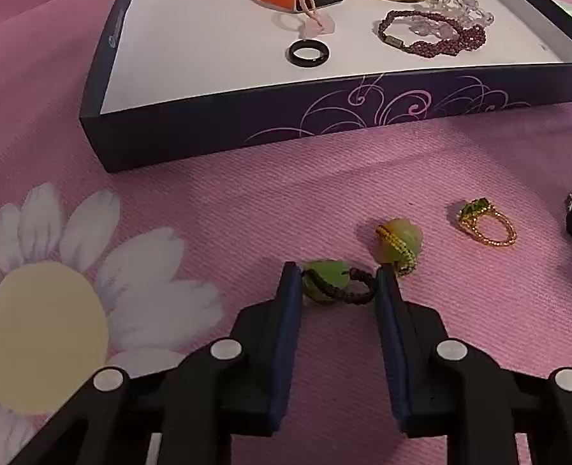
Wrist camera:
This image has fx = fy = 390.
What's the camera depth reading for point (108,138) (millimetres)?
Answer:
144
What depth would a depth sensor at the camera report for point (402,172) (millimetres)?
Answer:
158
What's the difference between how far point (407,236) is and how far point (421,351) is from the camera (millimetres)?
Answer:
47
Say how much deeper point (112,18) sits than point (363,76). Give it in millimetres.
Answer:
39
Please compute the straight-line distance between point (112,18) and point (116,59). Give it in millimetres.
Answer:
25
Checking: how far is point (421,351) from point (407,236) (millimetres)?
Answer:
55
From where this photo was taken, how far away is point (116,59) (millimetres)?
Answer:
200
